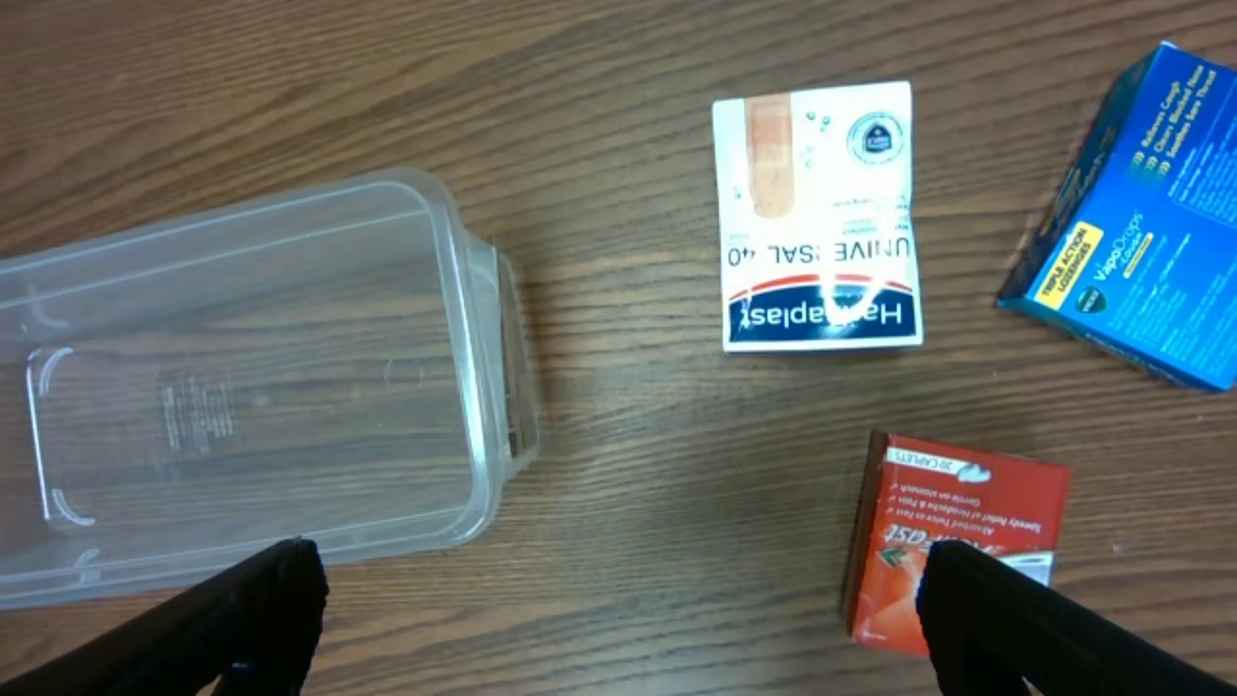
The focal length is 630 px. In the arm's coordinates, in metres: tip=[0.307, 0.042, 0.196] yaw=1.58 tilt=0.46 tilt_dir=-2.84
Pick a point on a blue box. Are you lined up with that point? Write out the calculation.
Blue box: pixel (1123, 277)
Where the gripper would land: (676, 423)
Offset right in the picture ≈ 0.175 m
Offset up in the picture ≈ 0.064 m
Picture right, in the arm's axes = (cos(yaw), sin(yaw)) = (cos(1.58), sin(1.58)) = (-0.009, 1.000)
Picture up, in the arm's axes = (-sin(yaw), cos(yaw)) = (-1.000, -0.009)
Move = offset right * picture right + offset up * picture up = 0.175 * (-0.009, 1.000) + 0.064 * (-1.000, -0.009) = (-0.066, 0.174) m
Goal = tip + move = (0.307, 0.042) + (-0.066, 0.174) = (0.241, 0.216) m
Distance to move = sqrt((-0.066)^2 + 0.174^2) = 0.186 m
Lined up (within 0.02 m)? 0.186 >= 0.02, so no
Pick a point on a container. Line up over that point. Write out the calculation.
Container: pixel (267, 387)
Where the gripper would land: (676, 423)
Offset right in the picture ≈ -0.220 m
Offset up in the picture ≈ 0.014 m
Picture right, in the arm's axes = (cos(yaw), sin(yaw)) = (cos(1.58), sin(1.58)) = (-0.009, 1.000)
Picture up, in the arm's axes = (-sin(yaw), cos(yaw)) = (-1.000, -0.009)
Move = offset right * picture right + offset up * picture up = -0.220 * (-0.009, 1.000) + 0.014 * (-1.000, -0.009) = (-0.012, -0.220) m
Goal = tip + move = (0.307, 0.042) + (-0.012, -0.220) = (0.295, -0.178) m
Distance to move = sqrt((-0.012)^2 + (-0.220)^2) = 0.220 m
Lined up before the move (within 0.02 m)? 0.220 >= 0.02, so no
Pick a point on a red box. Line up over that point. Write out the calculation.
Red box: pixel (948, 492)
Where the gripper would land: (676, 423)
Offset right in the picture ≈ 0.111 m
Offset up in the picture ≈ -0.021 m
Picture right, in the arm's axes = (cos(yaw), sin(yaw)) = (cos(1.58), sin(1.58)) = (-0.009, 1.000)
Picture up, in the arm's axes = (-sin(yaw), cos(yaw)) = (-1.000, -0.009)
Move = offset right * picture right + offset up * picture up = 0.111 * (-0.009, 1.000) + (-0.021) * (-1.000, -0.009) = (0.020, 0.111) m
Goal = tip + move = (0.307, 0.042) + (0.020, 0.111) = (0.327, 0.153) m
Distance to move = sqrt(0.020^2 + 0.111^2) = 0.113 m
Lined up before the move (within 0.02 m)? 0.113 >= 0.02, so no
